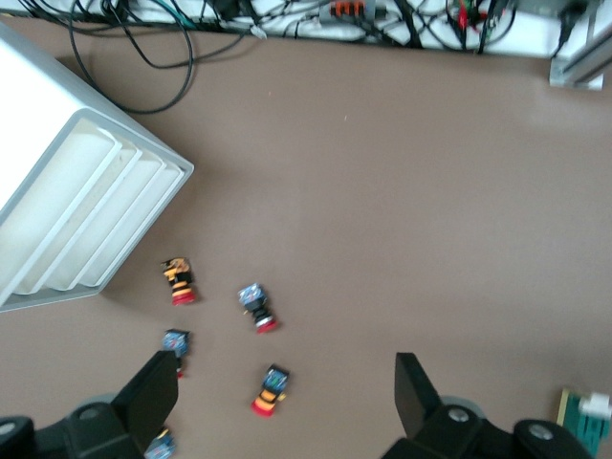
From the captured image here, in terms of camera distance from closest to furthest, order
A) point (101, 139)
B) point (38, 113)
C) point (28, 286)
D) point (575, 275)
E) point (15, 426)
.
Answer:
point (15, 426) → point (38, 113) → point (101, 139) → point (28, 286) → point (575, 275)

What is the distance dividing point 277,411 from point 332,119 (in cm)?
50.2

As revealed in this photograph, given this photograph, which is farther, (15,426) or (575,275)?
(575,275)

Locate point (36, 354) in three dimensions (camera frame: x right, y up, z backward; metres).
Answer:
(-0.488, -0.216, -0.658)

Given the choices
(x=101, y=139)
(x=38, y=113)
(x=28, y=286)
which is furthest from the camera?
(x=28, y=286)

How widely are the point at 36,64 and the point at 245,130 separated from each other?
0.306 metres

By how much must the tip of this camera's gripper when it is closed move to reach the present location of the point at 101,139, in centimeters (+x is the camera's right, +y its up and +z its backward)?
(-22.5, 17.0, -25.3)

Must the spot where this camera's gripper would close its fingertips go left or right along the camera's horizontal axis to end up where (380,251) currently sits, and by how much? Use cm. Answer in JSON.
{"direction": "right", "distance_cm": 12.8}

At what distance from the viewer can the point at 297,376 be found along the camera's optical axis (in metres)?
0.618

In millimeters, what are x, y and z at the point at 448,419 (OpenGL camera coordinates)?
(39, -52, -102)

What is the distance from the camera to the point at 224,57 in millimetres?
651

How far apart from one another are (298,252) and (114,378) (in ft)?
1.288

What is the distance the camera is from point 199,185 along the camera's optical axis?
25.39 inches

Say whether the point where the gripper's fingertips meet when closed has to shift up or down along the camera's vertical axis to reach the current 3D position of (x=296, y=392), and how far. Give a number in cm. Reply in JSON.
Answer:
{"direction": "down", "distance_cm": 20.3}

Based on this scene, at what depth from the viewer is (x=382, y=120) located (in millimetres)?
624

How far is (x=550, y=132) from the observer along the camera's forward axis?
0.600 metres

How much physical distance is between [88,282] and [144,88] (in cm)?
35.4

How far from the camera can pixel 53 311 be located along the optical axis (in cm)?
65.9

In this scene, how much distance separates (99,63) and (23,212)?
0.406 metres

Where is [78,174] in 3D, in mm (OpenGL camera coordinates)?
(-264, 68, -422)

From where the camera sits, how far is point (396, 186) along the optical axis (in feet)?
2.025

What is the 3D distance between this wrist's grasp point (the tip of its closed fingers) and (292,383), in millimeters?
492

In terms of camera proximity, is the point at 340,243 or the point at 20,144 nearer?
the point at 20,144

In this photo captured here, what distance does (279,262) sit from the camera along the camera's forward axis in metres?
0.628

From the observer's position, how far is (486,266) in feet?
1.971

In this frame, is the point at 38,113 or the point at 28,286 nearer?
the point at 38,113

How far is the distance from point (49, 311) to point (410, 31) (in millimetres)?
801
